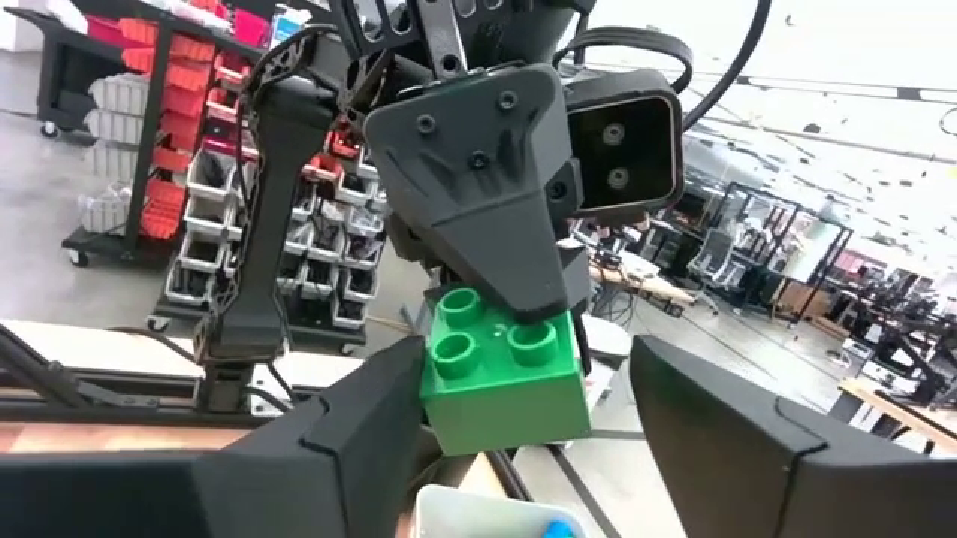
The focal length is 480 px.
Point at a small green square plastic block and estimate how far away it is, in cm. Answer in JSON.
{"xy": [503, 386], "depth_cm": 9.3}
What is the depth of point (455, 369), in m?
0.10
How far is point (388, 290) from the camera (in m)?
3.29
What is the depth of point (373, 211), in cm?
220.5
